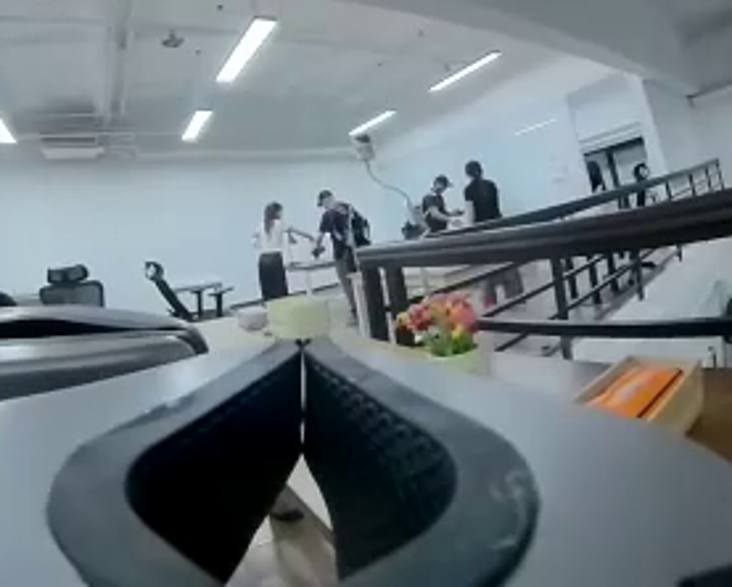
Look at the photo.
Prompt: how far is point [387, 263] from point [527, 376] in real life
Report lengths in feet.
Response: The distance is about 2.2 ft.

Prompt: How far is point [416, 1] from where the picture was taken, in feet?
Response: 5.2 ft, roughly.

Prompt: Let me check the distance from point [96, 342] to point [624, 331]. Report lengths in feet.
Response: Roughly 3.0 ft.

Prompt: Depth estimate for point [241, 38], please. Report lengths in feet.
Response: Somewhere near 8.7 ft.

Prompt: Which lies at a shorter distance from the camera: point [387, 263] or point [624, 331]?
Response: Point [624, 331], by the look of it.

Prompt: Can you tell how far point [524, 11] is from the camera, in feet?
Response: Estimated at 6.5 ft.

